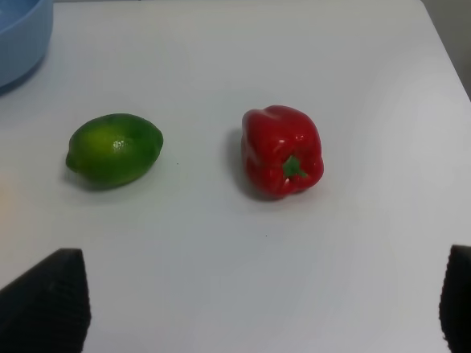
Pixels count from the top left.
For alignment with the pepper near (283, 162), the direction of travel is right.
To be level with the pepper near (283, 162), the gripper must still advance 0.290m.
